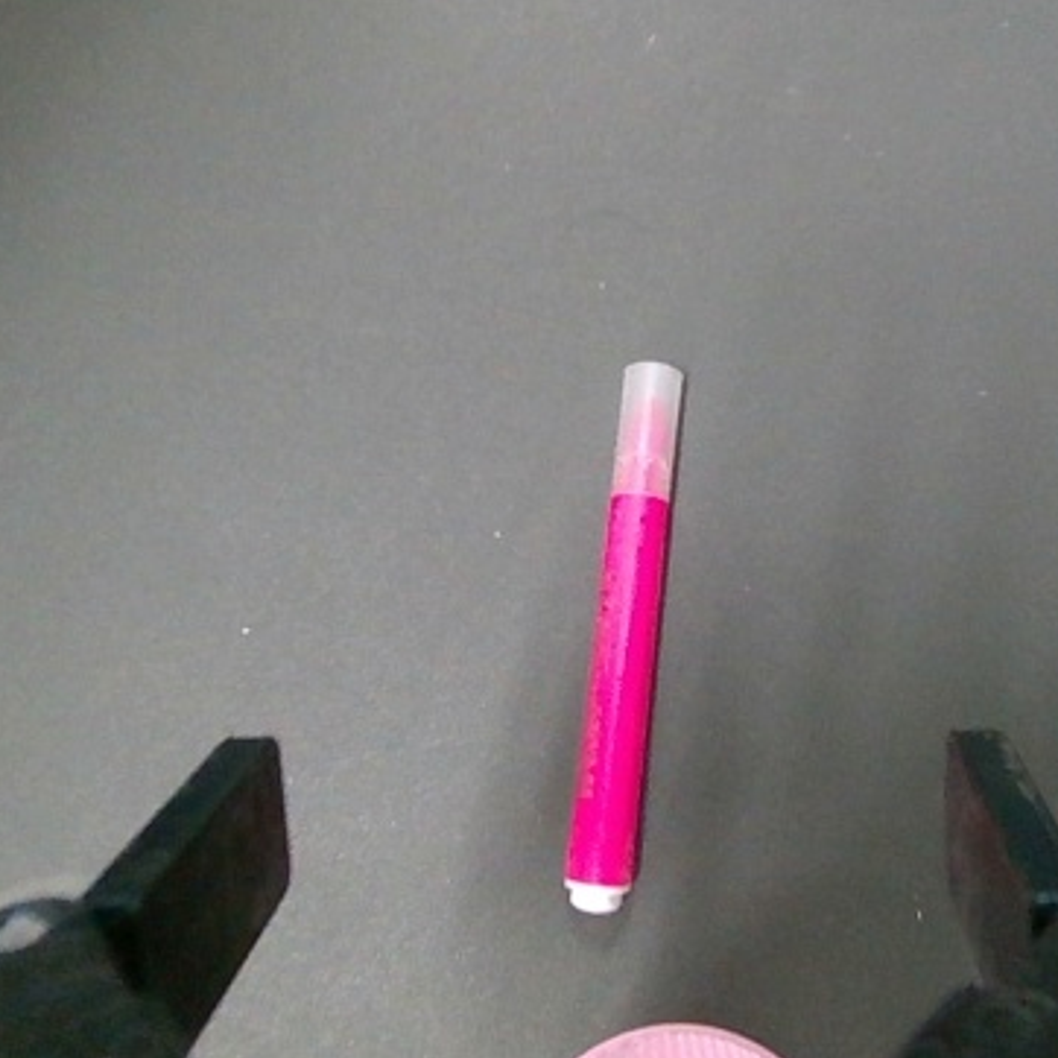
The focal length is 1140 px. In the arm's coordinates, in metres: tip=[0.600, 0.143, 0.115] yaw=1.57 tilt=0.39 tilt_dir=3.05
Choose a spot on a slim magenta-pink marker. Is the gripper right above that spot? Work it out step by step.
Slim magenta-pink marker: at (612, 767)
Going straight down, the gripper lands at: (634, 775)
Gap right in the image: about -0.005 m
Gap up in the image: about 0.002 m
Image right, in the arm's axes = (cos(yaw), sin(yaw)) = (cos(1.57), sin(1.57)) = (0.001, 1.000)
Image up, in the arm's axes = (-sin(yaw), cos(yaw)) = (-1.000, 0.001)
Move = gap right * image right + gap up * image up = -0.005 * (0.001, 1.000) + 0.002 * (-1.000, 0.001) = (-0.002, -0.005) m
New position = tip + move = (0.600, 0.143) + (-0.002, -0.005) = (0.598, 0.138) m
Distance to move = sqrt((-0.002)^2 + (-0.005)^2) = 0.005 m
Lined up (within 0.02 m)? 0.005 < 0.02, so yes
